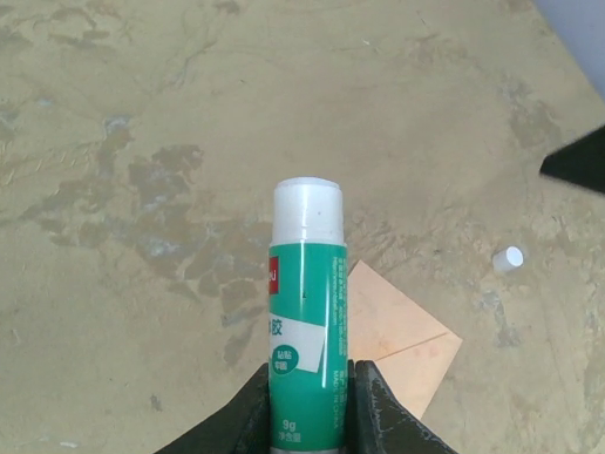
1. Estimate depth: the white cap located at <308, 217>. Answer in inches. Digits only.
5
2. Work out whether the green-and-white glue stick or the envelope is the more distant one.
envelope
